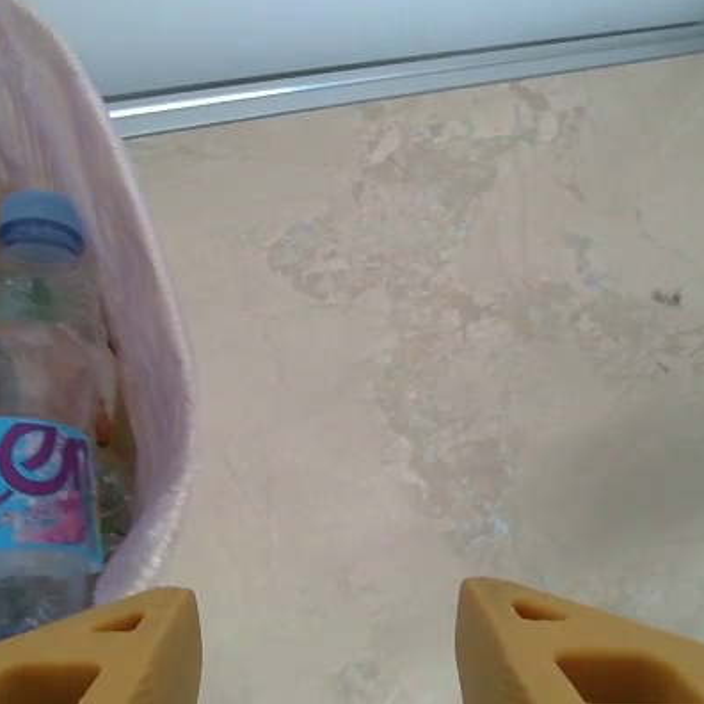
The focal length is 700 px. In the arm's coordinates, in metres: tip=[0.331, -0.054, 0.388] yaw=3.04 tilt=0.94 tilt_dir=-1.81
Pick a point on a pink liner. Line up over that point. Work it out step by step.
Pink liner: at (162, 383)
Going straight down, the gripper lands at: (201, 688)
Offset right in the picture ≈ -0.029 m
Offset up in the picture ≈ 0.071 m
Picture right, in the arm's axes = (cos(yaw), sin(yaw)) = (cos(3.04), sin(3.04)) = (-0.995, 0.101)
Picture up, in the arm's axes = (-sin(yaw), cos(yaw)) = (-0.101, -0.995)
Move = offset right * picture right + offset up * picture up = -0.029 * (-0.995, 0.101) + 0.071 * (-0.101, -0.995) = (0.022, -0.074) m
New position = tip + move = (0.331, -0.054) + (0.022, -0.074) = (0.353, -0.128) m
Distance to move = sqrt(0.022^2 + (-0.074)^2) = 0.077 m
Lined up before moving (within 0.02 m)? 0.077 >= 0.02, so no
